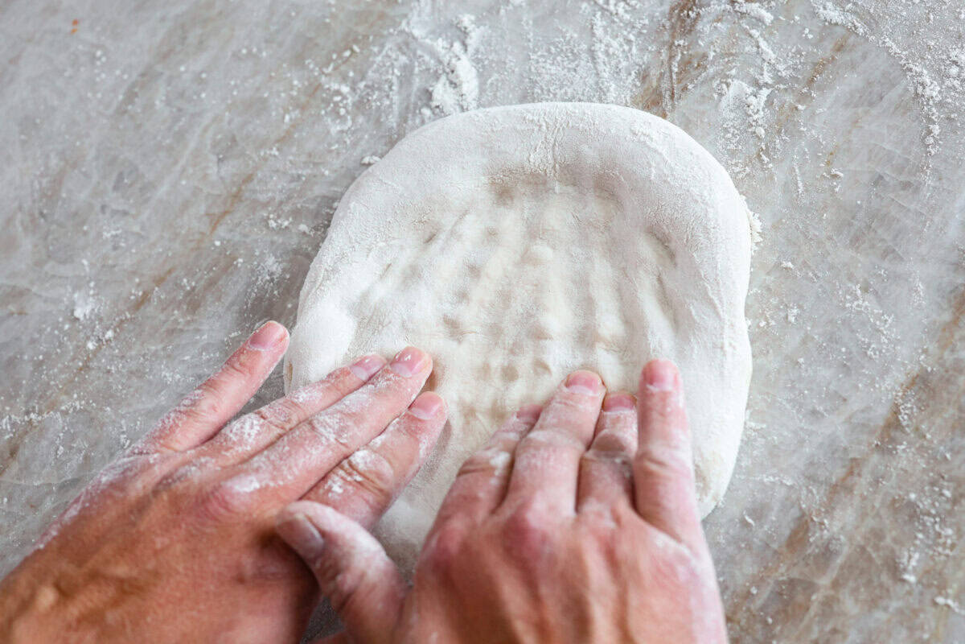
the pizza dough depth (from camera):
40.5 centimeters
